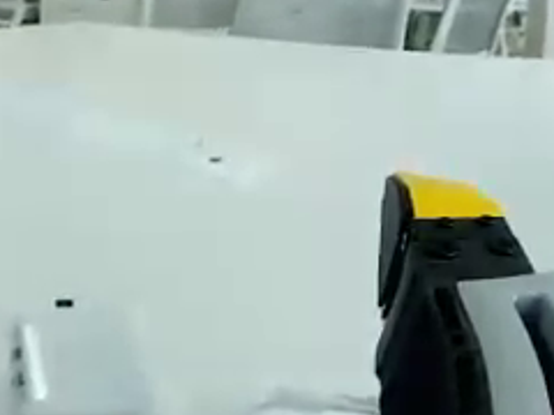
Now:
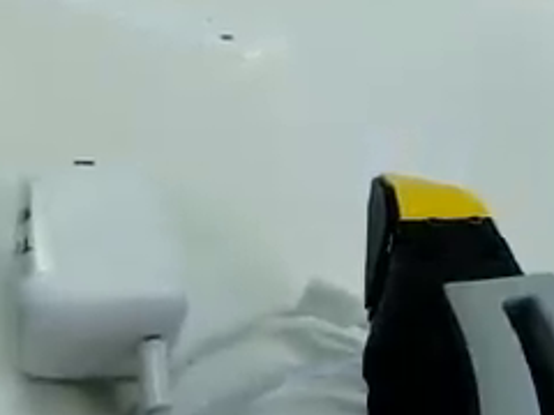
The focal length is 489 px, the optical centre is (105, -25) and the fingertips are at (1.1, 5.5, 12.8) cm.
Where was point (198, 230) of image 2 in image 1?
[182, 359]
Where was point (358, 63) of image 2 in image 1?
[346, 170]
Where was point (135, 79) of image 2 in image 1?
[125, 209]
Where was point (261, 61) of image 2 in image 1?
[250, 182]
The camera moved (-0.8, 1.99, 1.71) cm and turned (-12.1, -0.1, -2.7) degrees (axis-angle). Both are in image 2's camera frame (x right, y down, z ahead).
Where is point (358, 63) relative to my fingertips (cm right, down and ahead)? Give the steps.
In image 1: (346, 170)
Lens distortion: too large to triangulate
Estimated depth ≈ 29.8 cm
Right of the camera ≈ 17.3 cm
Down from the camera ≈ 6.0 cm
Offset = (right, down, depth) - fingertips = (17.3, 6.0, 29.8) - (1.1, 5.5, 12.8) = (16.2, 0.5, 17.0) cm
Would closing now pinch that exact spot? no
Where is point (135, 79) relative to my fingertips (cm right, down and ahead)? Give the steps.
In image 1: (125, 209)
Lens distortion: too large to triangulate
Estimated depth ≈ 26.6 cm
Right of the camera = (x - centre x) · depth / focal length = (135 - 105) · 26.6 / 489 = 1.6 cm
Down from the camera = (y - centre y) · depth / focal length = (79 - (-25)) · 26.6 / 489 = 5.7 cm
Offset = (right, down, depth) - fingertips = (1.6, 5.7, 26.6) - (1.1, 5.5, 12.8) = (0.5, 0.2, 13.8) cm
Would closing now pinch that exact spot? no
